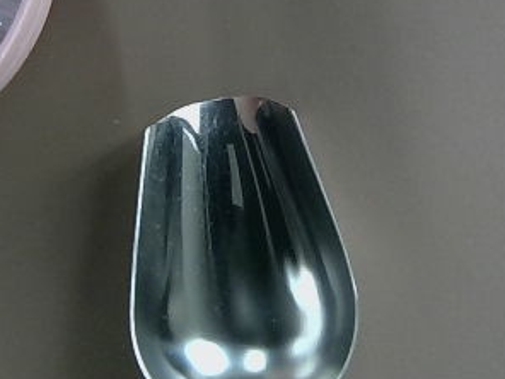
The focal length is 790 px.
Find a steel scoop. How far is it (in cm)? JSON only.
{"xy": [244, 289], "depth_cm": 34.9}
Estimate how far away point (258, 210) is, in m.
0.356
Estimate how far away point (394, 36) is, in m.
0.376
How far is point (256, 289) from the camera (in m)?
0.349
